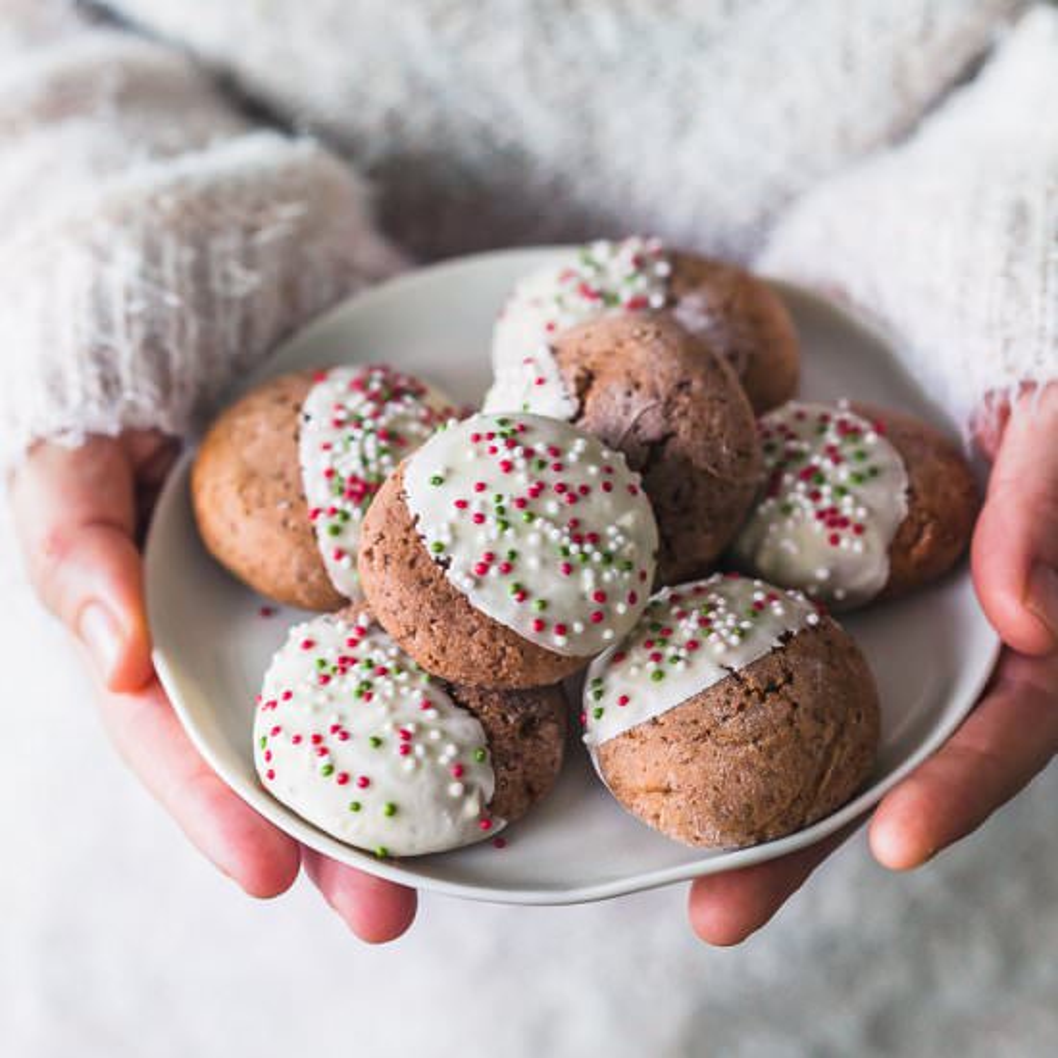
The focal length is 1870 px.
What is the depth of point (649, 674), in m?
0.37
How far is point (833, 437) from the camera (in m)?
0.42
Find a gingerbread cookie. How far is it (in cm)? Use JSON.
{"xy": [639, 291], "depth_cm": 43.6}
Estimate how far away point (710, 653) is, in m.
0.37
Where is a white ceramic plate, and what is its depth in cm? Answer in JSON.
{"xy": [579, 814], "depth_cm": 37.8}
